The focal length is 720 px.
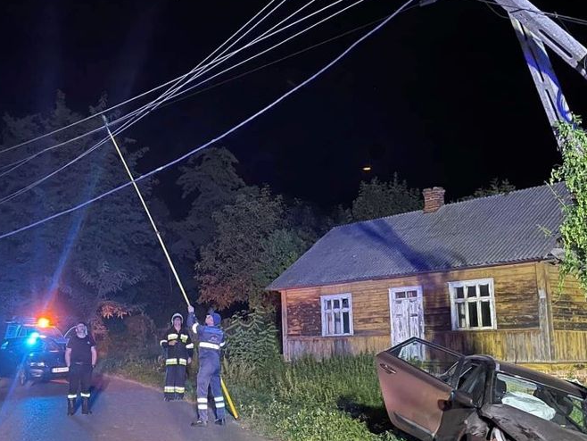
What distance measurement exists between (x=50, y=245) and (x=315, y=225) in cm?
1549

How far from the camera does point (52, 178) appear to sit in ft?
92.8

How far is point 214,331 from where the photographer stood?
11.4 m

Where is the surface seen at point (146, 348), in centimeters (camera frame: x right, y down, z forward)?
(-581, 508, 2807)

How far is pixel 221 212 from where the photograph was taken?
112 feet

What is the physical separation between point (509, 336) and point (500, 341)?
332mm

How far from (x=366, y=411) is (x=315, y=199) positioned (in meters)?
43.4

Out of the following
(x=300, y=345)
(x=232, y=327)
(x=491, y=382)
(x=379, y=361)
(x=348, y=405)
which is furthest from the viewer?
(x=300, y=345)

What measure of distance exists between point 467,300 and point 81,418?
40.1ft

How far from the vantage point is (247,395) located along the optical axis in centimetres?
1490

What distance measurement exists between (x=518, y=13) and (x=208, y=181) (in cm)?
3153

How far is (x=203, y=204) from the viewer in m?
38.6

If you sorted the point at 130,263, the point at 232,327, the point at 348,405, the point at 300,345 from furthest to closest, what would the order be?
1. the point at 130,263
2. the point at 300,345
3. the point at 232,327
4. the point at 348,405

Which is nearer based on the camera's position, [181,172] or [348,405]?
[348,405]

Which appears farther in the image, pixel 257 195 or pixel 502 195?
pixel 257 195

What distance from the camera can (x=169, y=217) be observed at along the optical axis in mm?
37981

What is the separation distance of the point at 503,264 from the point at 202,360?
35.6 ft

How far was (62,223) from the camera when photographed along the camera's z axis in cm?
2838

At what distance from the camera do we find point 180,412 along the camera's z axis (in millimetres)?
12932

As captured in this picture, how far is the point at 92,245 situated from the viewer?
93.8 feet

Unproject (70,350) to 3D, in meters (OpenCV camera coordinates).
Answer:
(-4.03, 2.36, 12.70)

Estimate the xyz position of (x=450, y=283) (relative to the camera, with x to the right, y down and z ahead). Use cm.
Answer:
(445, 182, 2128)

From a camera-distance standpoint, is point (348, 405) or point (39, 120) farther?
point (39, 120)
